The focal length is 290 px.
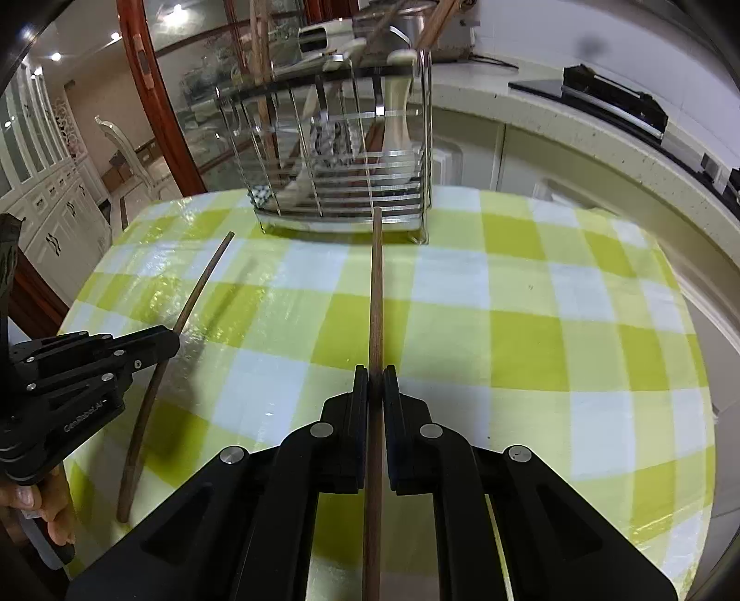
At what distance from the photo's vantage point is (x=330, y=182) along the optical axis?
19.2 cm

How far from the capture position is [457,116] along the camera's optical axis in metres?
0.335

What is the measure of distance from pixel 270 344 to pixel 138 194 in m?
3.817

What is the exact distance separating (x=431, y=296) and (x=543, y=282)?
0.307 feet

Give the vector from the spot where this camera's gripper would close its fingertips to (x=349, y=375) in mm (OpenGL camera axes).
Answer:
(-15, -6, -40)

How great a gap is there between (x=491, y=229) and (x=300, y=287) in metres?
0.173

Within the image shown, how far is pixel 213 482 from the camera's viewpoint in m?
0.053

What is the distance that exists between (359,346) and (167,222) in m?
0.359

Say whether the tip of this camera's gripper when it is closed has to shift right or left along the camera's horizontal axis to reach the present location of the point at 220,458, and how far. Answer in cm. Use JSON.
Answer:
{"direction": "left", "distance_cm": 4.2}

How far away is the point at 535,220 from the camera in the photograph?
23.9 centimetres

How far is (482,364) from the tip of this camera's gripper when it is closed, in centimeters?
7.4

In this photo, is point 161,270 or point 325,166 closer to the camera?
point 325,166

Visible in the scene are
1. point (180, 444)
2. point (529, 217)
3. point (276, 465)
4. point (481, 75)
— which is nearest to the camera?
point (276, 465)

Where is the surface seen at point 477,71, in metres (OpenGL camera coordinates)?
(0.208, 0.462, -0.393)

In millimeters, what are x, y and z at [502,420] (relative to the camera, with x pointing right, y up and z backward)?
(74, -65, -141)

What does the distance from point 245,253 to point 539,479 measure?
0.272 m

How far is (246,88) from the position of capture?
13.1 centimetres

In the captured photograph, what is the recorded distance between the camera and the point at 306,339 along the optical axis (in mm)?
187

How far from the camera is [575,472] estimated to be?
0.369 feet

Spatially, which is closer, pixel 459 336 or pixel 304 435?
pixel 304 435

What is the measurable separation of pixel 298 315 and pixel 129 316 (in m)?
0.208

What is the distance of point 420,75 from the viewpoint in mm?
124

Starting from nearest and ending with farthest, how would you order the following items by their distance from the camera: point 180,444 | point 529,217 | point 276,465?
1. point 276,465
2. point 180,444
3. point 529,217

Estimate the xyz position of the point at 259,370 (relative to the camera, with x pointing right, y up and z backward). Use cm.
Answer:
(-7.5, -4.3, -17.6)

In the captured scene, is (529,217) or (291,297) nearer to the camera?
(291,297)

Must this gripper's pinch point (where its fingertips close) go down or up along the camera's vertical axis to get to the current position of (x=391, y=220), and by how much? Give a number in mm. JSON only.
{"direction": "up", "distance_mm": 100}

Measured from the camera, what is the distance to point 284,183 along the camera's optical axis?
0.660 feet
